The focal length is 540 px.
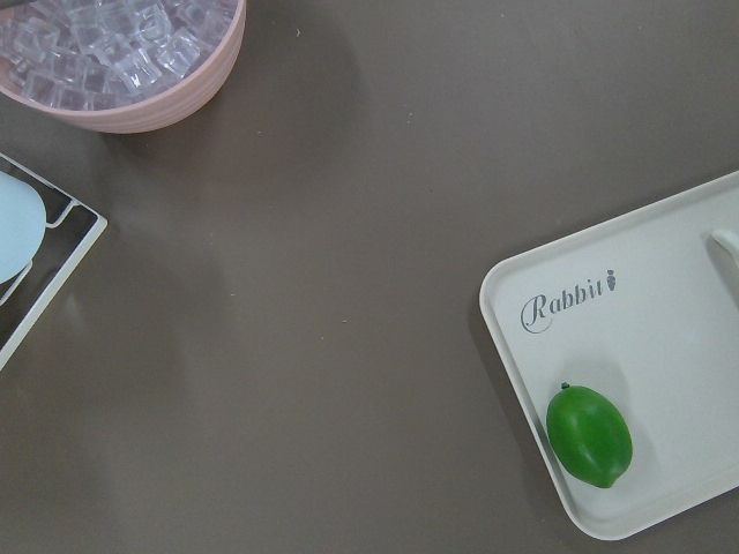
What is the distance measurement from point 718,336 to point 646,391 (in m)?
0.077

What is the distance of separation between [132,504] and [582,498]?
1.092 feet

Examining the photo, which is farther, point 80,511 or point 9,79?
point 80,511

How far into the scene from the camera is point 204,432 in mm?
401

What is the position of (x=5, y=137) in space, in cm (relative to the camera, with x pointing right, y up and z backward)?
(-29.7, 11.6, -43.5)

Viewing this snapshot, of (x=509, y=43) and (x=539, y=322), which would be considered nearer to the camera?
(x=539, y=322)

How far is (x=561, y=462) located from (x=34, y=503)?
1.256ft

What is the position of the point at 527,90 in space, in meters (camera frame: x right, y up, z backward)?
(0.135, 0.163, -0.460)

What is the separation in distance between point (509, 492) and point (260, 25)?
0.431 meters

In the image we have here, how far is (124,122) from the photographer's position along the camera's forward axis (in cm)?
36.0

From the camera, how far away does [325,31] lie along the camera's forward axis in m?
0.462

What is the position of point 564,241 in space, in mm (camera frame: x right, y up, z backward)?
(157, 31, -436)

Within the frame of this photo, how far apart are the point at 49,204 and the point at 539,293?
0.390 metres

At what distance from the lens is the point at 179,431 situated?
0.401 m

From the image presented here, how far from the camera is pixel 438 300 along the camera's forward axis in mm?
425

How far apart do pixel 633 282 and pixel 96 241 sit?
0.429 m

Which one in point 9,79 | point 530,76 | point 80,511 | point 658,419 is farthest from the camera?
point 530,76

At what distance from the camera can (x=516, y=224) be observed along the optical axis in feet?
1.440

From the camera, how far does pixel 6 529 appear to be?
0.385m

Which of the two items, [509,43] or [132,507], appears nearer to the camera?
[132,507]

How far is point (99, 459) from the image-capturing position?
1.296 ft

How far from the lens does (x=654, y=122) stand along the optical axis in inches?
18.10

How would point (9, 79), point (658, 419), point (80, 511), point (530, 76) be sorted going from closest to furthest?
point (9, 79) < point (80, 511) < point (658, 419) < point (530, 76)
